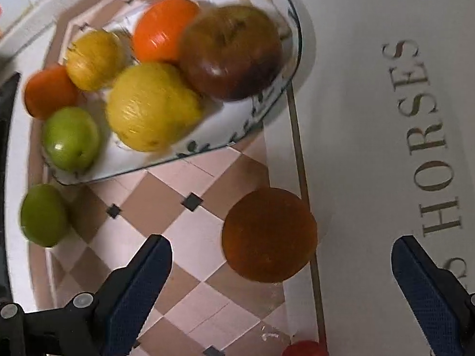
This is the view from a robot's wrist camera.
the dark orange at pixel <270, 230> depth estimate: 5.8 inches
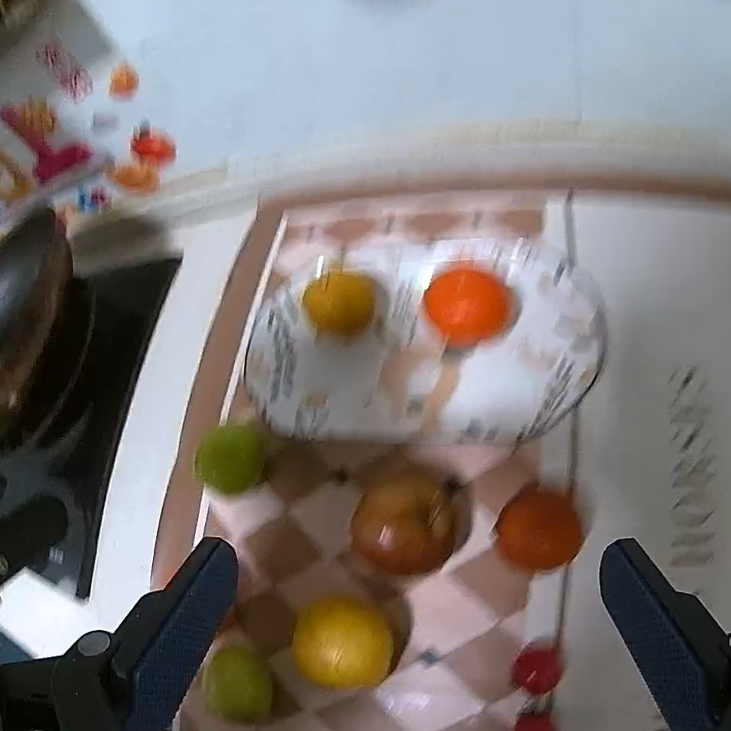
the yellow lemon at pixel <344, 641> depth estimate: 10.2 inches
